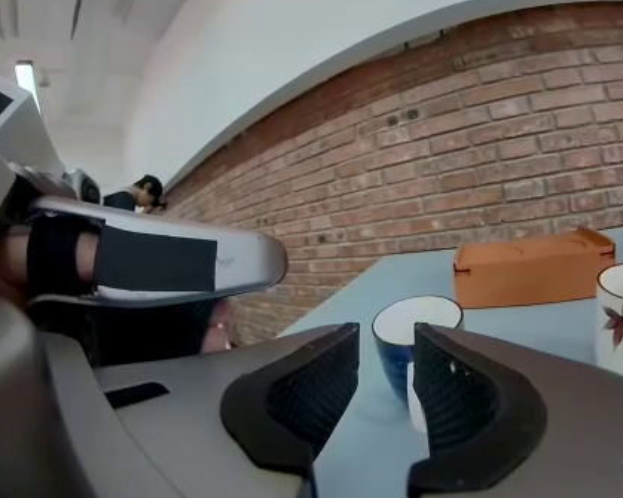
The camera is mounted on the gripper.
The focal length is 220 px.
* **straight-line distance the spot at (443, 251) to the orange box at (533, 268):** 15.2 inches
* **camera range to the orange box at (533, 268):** 8.2 inches
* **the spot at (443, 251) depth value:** 22.9 inches
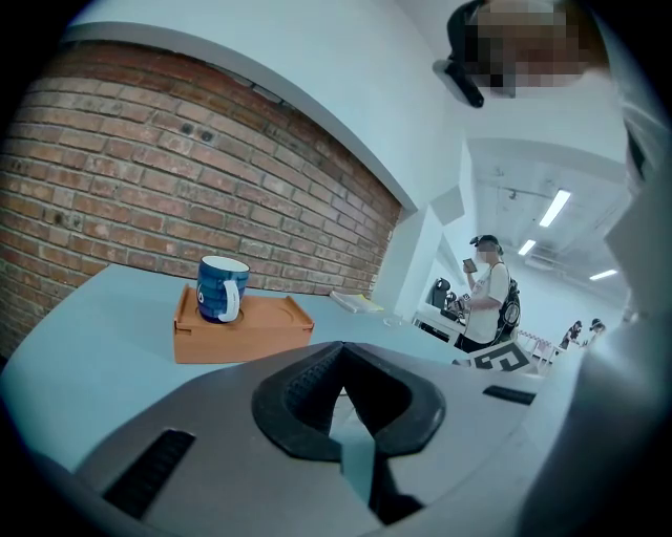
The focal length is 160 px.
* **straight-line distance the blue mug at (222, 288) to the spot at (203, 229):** 14.0 inches
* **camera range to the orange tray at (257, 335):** 9.0 inches
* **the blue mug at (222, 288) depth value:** 7.2 inches
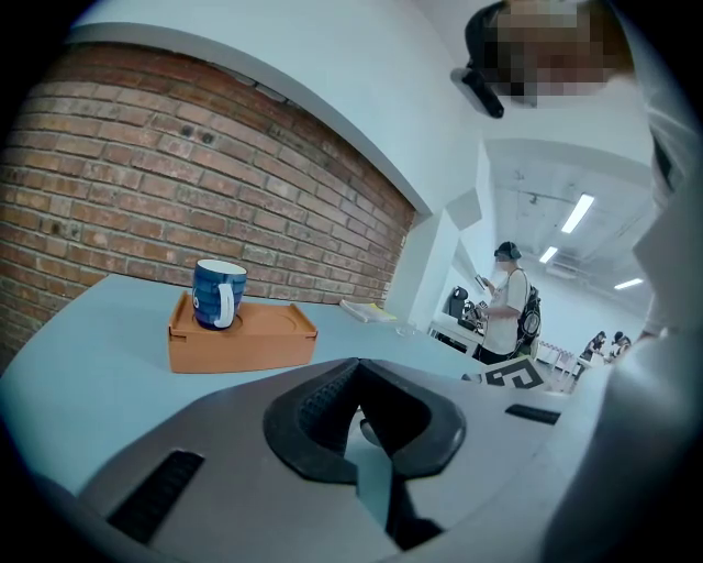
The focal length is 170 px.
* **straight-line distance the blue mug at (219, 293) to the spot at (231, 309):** 1.3 inches
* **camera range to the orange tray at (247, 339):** 8.4 inches
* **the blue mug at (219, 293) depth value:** 7.0 inches
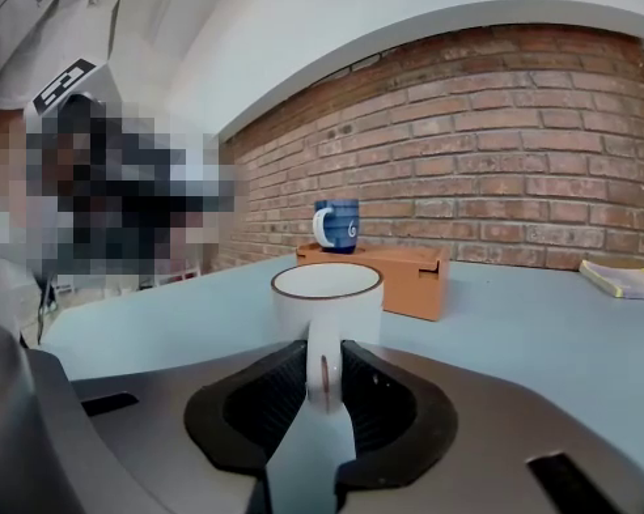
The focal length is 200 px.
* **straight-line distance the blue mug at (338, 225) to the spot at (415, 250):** 5.5 inches
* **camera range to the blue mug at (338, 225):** 12.0 inches
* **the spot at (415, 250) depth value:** 12.6 inches
